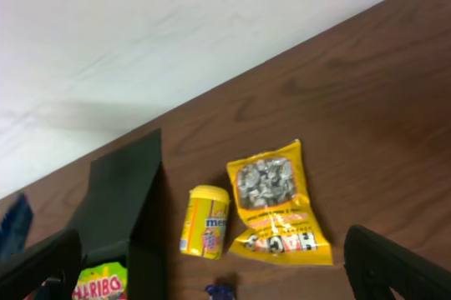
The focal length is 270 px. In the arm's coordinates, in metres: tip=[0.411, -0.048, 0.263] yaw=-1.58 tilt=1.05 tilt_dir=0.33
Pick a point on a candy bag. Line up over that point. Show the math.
Candy bag: pixel (282, 240)
Spot straight below the gripper: (333, 287)
Gap right in the picture ≈ -0.042 m
Gap up in the picture ≈ 0.050 m
Picture right, in the arm's axes = (cos(yaw), sin(yaw)) = (cos(-1.58), sin(-1.58)) = (-0.009, -1.000)
Picture up, in the arm's axes = (-sin(yaw), cos(yaw)) = (1.000, -0.009)
Move = gap right · picture right + gap up · picture up = -0.042 · (-0.009, -1.000) + 0.050 · (1.000, -0.009) = (0.050, 0.042) m
Goal = tip + move = (0.411, -0.048) + (0.050, 0.042) = (0.461, -0.006) m
Distance to move = √(0.050² + 0.042²) = 0.065 m
Lined up before moving (within 0.02 m)? 0.065 ≥ 0.02, so no
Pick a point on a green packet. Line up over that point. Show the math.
Green packet: pixel (103, 280)
Spot straight below the gripper: (333, 287)
Gap right in the picture ≈ -0.327 m
Gap up in the picture ≈ 0.014 m
Picture right, in the arm's axes = (cos(yaw), sin(yaw)) = (cos(-1.58), sin(-1.58)) = (-0.009, -1.000)
Picture up, in the arm's axes = (-sin(yaw), cos(yaw)) = (1.000, -0.009)
Move = gap right · picture right + gap up · picture up = -0.327 · (-0.009, -1.000) + 0.014 · (1.000, -0.009) = (0.017, 0.327) m
Goal = tip + move = (0.411, -0.048) + (0.017, 0.327) = (0.428, 0.279) m
Distance to move = √(0.017² + 0.327²) = 0.327 m
Lined up before moving (within 0.02 m)? 0.327 ≥ 0.02, so no
